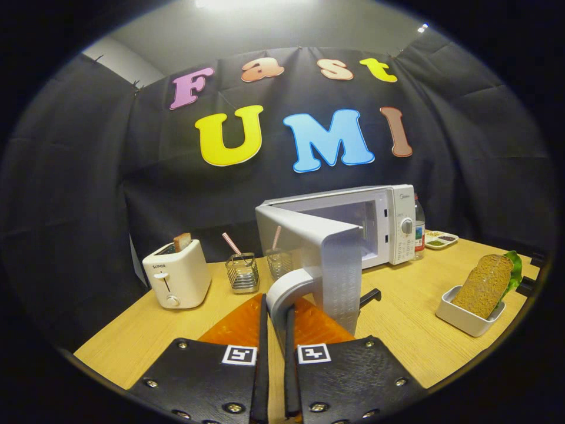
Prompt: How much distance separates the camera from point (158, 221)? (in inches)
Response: approx. 30.7 inches

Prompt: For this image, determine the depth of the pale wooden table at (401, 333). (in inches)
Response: approx. 8.9 inches

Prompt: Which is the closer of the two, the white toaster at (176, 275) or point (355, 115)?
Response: the white toaster at (176, 275)

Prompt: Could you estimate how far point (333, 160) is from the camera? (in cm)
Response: approx. 75.3 centimetres

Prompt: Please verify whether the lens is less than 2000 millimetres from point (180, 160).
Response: yes

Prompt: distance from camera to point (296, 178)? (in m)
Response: approx. 0.773 metres

